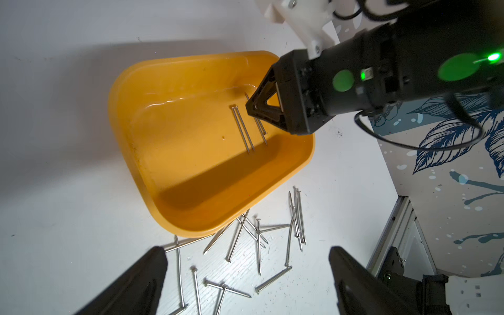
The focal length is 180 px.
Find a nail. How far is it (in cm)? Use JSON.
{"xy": [282, 272], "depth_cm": 28.0}
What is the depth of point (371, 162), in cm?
51.1
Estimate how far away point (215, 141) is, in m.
0.254
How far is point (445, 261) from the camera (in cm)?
60.3
